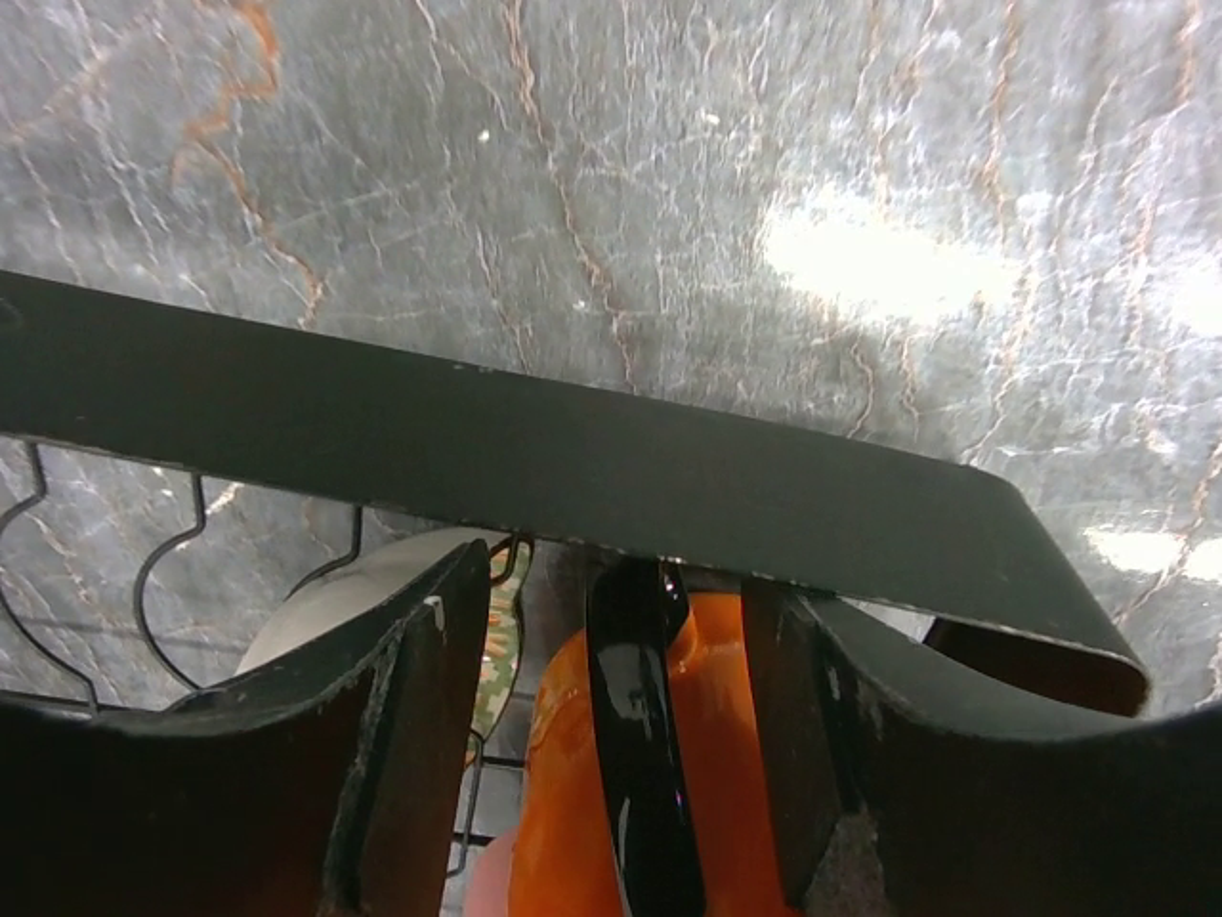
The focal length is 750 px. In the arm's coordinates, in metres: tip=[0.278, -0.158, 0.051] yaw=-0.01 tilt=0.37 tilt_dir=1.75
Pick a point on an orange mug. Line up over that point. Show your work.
Orange mug: at (646, 822)
Spot straight below the gripper: (613, 554)
Gap right in the picture ≈ 0.009 m
Gap up in the picture ≈ -0.009 m
Picture right, in the arm's axes = (cos(yaw), sin(yaw)) = (cos(-0.01), sin(-0.01)) = (1.000, -0.010)
Picture up, in the arm's axes = (-sin(yaw), cos(yaw)) = (0.010, 1.000)
Move = gap right × picture right + gap up × picture up = 0.009 × (1.000, -0.010) + (-0.009) × (0.010, 1.000) = (0.009, -0.009) m
Goal = tip + move = (0.278, -0.158) + (0.009, -0.009) = (0.287, -0.167) m
Distance to move = √(0.009² + (-0.009)²) = 0.013 m
Lined up already (within 0.02 m)? 0.013 < 0.02, so yes
